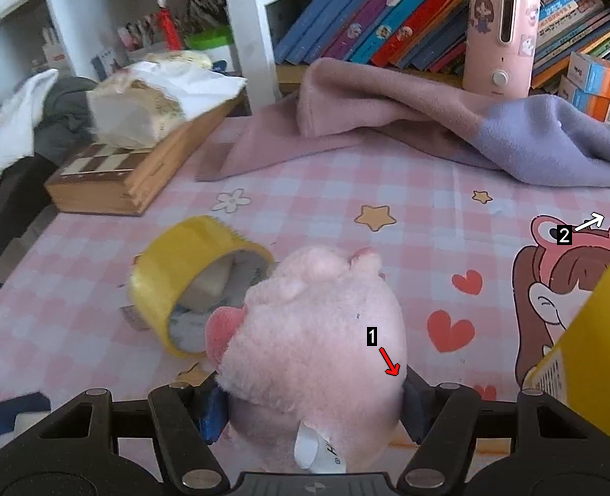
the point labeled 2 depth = 30.0 centimeters
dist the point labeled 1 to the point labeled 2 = 34.5 centimeters
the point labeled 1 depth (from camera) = 10.4 centimeters
